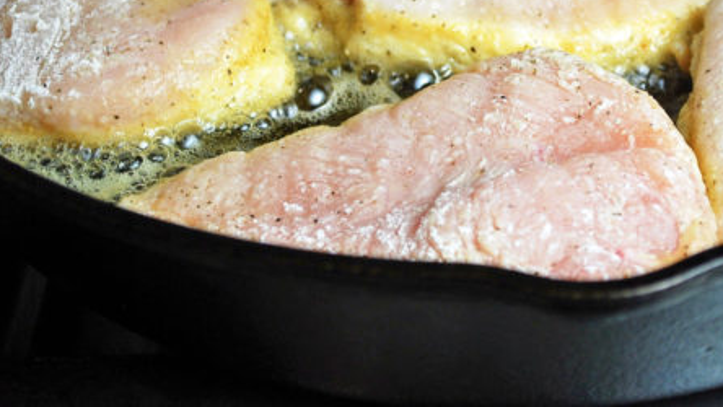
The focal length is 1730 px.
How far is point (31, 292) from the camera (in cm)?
45.2
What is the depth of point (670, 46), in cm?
46.3
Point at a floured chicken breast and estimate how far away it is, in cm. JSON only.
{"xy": [473, 179], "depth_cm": 40.2}
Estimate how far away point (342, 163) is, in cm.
41.3
